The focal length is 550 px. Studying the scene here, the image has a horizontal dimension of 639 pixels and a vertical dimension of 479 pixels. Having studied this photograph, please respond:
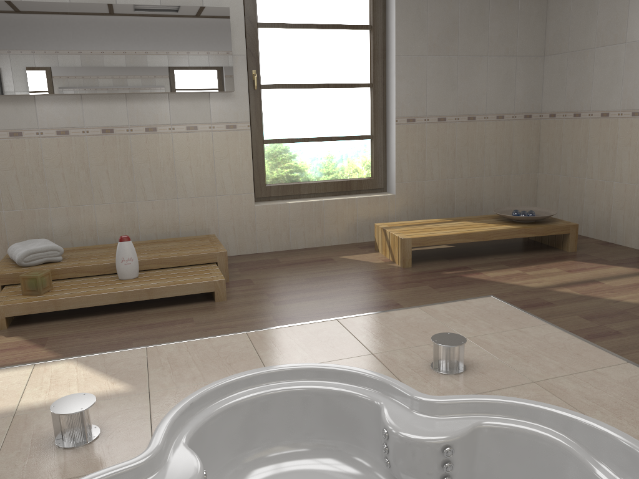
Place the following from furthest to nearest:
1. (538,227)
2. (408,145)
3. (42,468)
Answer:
1. (408,145)
2. (538,227)
3. (42,468)

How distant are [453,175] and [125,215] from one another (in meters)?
2.85

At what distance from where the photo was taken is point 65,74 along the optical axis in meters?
3.83

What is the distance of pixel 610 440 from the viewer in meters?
1.86

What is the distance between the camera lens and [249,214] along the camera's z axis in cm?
451

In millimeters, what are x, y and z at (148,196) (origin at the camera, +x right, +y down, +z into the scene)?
(-1312, -332, 4238)

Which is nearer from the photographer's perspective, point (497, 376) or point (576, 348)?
point (497, 376)

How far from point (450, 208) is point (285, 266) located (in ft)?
5.88

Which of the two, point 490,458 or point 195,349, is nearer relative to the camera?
point 490,458

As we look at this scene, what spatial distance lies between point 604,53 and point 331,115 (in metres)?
2.26

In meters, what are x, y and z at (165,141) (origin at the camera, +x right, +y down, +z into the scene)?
(-1.17, -0.75, 4.20)

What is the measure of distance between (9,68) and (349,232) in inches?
111

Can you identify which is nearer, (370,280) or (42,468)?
(42,468)

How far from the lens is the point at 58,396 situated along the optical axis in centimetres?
227

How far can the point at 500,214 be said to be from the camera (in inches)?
173

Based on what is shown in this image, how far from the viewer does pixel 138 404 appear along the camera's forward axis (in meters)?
2.18

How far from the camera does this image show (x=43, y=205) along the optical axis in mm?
4020

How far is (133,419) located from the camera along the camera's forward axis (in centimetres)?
207

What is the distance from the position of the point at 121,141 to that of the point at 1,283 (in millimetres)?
1328

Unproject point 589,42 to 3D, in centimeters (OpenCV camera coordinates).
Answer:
(224, -163, 459)

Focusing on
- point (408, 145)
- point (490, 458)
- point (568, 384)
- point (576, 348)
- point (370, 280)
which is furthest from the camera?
point (408, 145)

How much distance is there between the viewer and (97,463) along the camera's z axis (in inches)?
71.3

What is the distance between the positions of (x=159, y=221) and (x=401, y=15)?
259 centimetres
